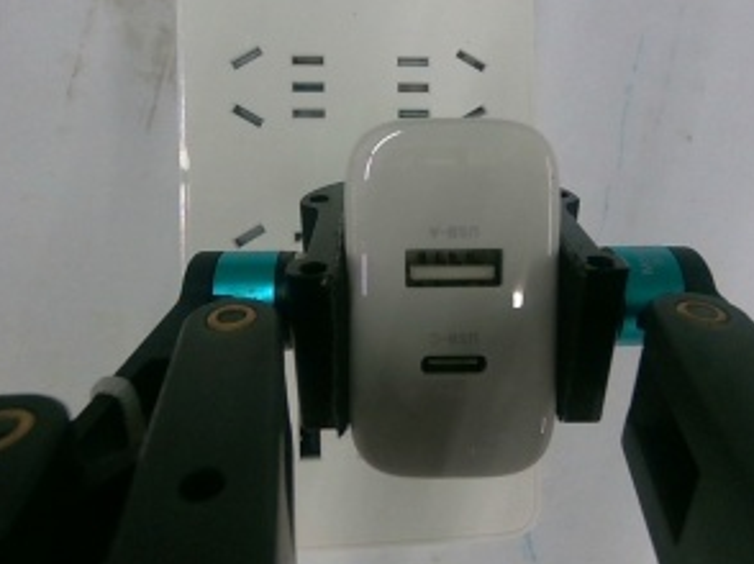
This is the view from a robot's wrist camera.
Along the camera's depth axis, the white charger relative to the power strip is closer.
Vertical direction of the white charger from the power strip in the frame: down
